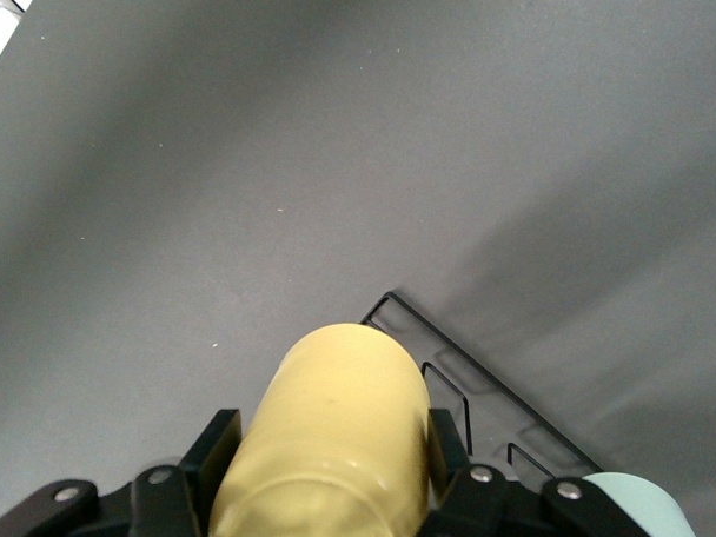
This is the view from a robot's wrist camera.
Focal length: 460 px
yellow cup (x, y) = (338,438)
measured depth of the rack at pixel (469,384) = 345 millimeters.
